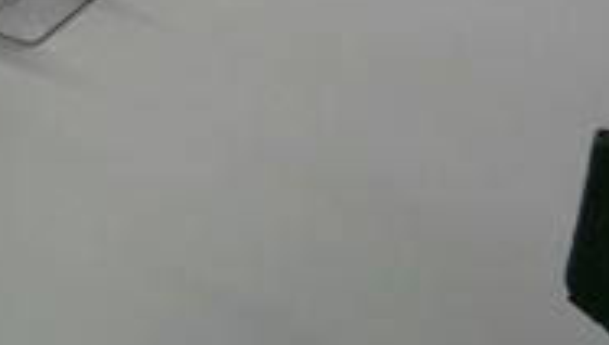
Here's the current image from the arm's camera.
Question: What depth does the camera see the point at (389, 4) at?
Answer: The point at (389, 4) has a depth from the camera of 363 millimeters.

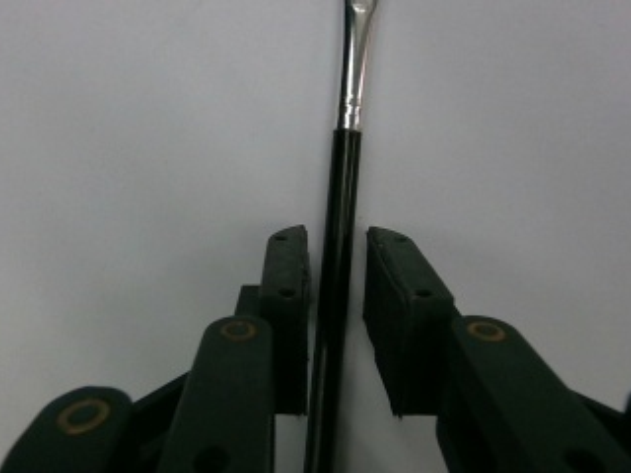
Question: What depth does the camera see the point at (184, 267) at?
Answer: The point at (184, 267) has a depth from the camera of 110 millimeters.

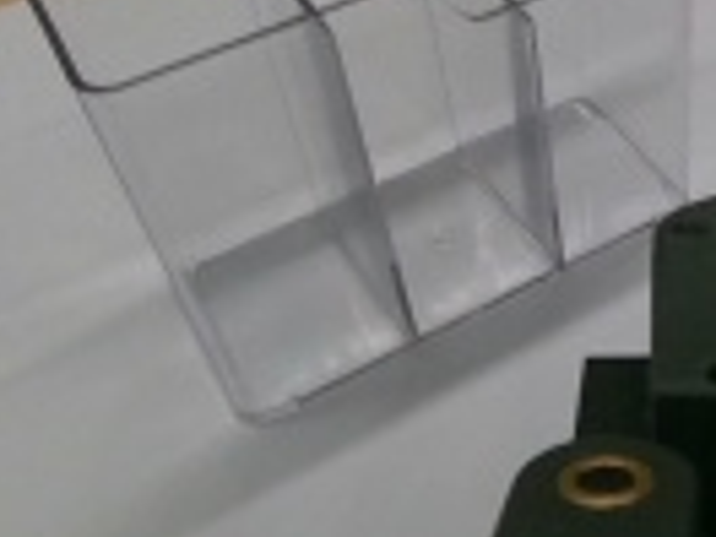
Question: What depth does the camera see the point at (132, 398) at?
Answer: The point at (132, 398) has a depth from the camera of 305 millimeters.

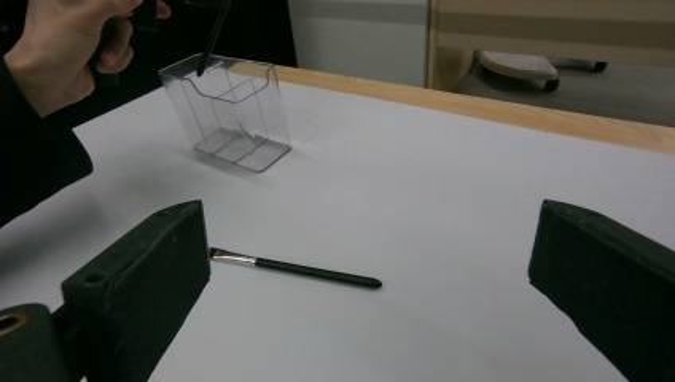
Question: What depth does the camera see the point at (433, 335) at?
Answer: The point at (433, 335) has a depth from the camera of 220 millimeters.

